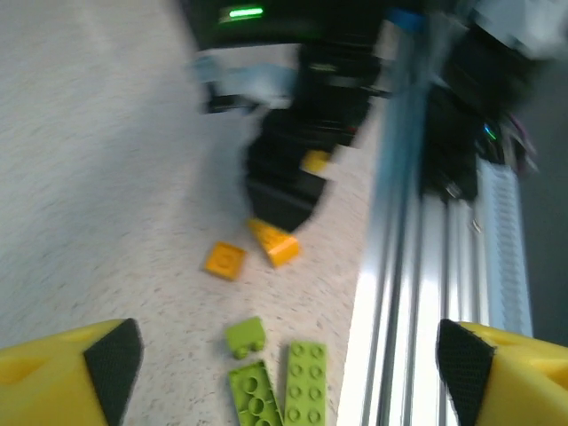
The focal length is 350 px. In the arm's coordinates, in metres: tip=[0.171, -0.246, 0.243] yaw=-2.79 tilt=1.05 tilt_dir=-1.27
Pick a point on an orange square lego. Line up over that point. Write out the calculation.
Orange square lego: at (225, 259)
Spot straight below the gripper: (270, 401)
Error right in the picture ≈ -0.047 m
Error up in the picture ≈ 0.124 m
Picture right, in the arm's axes = (cos(yaw), sin(yaw)) = (cos(-2.79), sin(-2.79)) = (-0.939, -0.344)
Picture up, in the arm's axes = (-sin(yaw), cos(yaw)) = (0.344, -0.939)
Move = error right × picture right + error up × picture up = -0.047 × (-0.939, -0.344) + 0.124 × (0.344, -0.939) = (0.087, -0.100) m
New position = tip + move = (0.171, -0.246) + (0.087, -0.100) = (0.258, -0.346) m
Distance to move = √(0.087² + (-0.100)²) = 0.133 m
Lined up before moving (within 0.02 m)? 0.133 ≥ 0.02, so no
